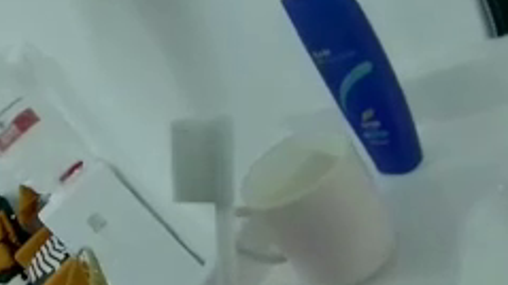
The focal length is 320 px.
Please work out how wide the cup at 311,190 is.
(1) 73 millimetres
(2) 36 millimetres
(1)
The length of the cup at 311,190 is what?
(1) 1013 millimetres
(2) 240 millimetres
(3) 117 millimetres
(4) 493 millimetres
(3)
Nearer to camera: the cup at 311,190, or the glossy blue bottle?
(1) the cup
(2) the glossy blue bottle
(1)
